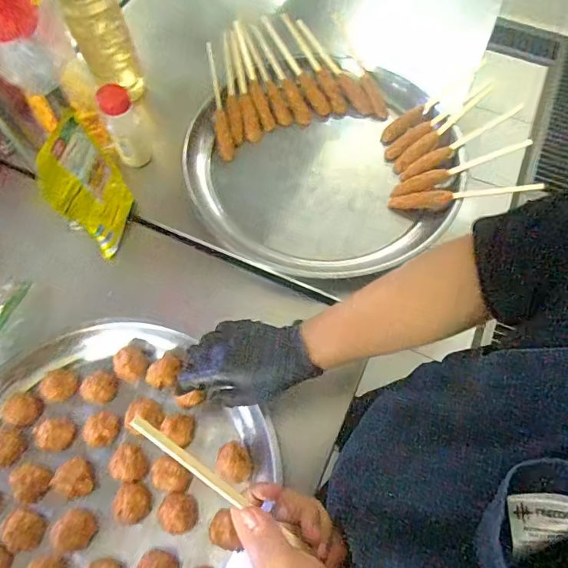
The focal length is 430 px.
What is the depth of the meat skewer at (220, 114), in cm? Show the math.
Endpoints: (206, 44), (232, 159)
True size: about 19.7 cm
Size in pixels = sqrt((232 - 206)^2 + (159 - 44)^2) = 118 px
Depth = focal length * true size / size in pixels = 430 * 19.7 / 118 = 71.8 cm
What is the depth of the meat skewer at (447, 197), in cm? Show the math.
Endpoints: (387, 205), (545, 187)
True size: about 23.3 cm
Size in pixels = sqrt((545 - 387)^2 + (205 - 187)^2) = 159 px
Depth = focal length * true size / size in pixels = 430 * 23.3 / 159 = 63.0 cm
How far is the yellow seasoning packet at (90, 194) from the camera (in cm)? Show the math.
Endpoints: (44, 142), (123, 235)
True size: about 16.8 cm
Size in pixels = sqrt((123 - 44)^2 + (235 - 142)^2) = 122 px
Depth = focal length * true size / size in pixels = 430 * 16.8 / 122 = 59.2 cm
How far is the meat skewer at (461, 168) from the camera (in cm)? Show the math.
Endpoints: (393, 191), (531, 144)
True size: about 22.1 cm
Size in pixels = sqrt((531 - 393)^2 + (191 - 144)^2) = 146 px
Depth = focal length * true size / size in pixels = 430 * 22.1 / 146 = 65.1 cm
